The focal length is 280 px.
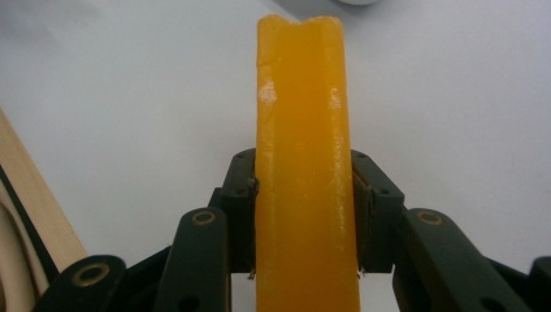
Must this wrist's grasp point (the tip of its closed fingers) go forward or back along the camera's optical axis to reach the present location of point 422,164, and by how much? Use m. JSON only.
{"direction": "forward", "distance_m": 0.085}

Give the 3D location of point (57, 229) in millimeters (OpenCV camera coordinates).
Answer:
(-156, 53, 202)

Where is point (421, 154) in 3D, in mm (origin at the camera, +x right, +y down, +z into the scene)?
(104, -1, 200)

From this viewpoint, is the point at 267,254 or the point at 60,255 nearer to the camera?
the point at 267,254

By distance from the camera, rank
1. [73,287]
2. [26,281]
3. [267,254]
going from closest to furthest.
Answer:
[73,287] < [267,254] < [26,281]

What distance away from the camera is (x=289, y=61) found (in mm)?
89

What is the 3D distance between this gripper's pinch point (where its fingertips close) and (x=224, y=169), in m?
0.104

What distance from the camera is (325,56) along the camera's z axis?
0.088 metres

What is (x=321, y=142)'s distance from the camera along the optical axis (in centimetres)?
8.4

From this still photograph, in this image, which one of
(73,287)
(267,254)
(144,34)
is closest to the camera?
(73,287)

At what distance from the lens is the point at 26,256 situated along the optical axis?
0.200m

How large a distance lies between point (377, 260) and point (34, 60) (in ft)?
1.018

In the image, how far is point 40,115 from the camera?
22.8cm

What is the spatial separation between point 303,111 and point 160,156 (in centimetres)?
15.8

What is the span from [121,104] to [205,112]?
7.1 centimetres

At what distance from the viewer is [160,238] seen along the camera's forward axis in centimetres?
19.5

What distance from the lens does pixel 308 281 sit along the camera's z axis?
0.076m

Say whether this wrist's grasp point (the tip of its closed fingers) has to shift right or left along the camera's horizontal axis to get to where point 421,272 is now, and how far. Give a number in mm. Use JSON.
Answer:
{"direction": "right", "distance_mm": 22}

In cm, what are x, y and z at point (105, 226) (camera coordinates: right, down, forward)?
(-12.0, 5.1, 19.9)

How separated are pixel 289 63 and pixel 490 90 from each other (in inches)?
7.86

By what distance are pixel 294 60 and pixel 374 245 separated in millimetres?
60

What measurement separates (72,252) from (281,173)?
194mm

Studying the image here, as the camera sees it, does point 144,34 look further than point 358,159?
Yes

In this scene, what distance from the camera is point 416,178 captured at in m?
0.195

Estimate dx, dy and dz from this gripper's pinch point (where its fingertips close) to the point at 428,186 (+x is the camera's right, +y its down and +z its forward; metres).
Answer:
(0.096, 0.015, 0.081)

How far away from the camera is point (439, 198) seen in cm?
19.0
